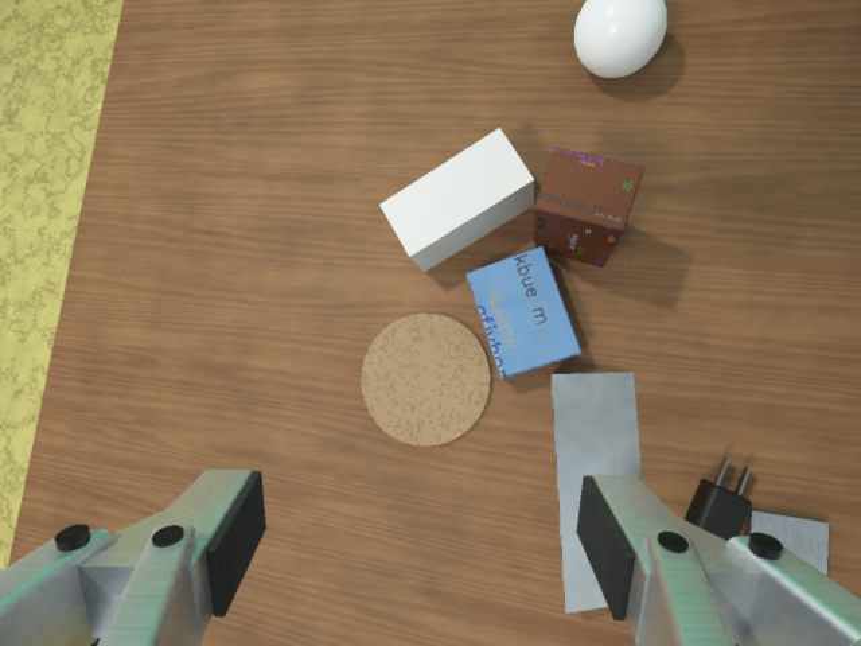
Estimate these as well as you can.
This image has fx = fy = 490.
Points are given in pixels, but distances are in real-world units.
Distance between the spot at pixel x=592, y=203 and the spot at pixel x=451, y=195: 99 mm
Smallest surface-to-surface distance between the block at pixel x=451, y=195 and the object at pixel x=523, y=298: 25 mm
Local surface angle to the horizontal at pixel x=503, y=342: 0 deg
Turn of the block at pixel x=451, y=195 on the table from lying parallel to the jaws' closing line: 30 deg
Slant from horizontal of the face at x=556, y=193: 0 deg
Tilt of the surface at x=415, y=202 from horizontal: 0 deg
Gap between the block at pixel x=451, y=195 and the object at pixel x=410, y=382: 32 mm
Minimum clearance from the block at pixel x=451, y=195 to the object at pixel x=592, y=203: 11 mm
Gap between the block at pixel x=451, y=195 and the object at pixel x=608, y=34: 79 mm
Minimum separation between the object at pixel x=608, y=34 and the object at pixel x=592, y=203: 88 mm
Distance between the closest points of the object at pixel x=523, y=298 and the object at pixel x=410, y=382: 6 mm
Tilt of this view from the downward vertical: 14 deg
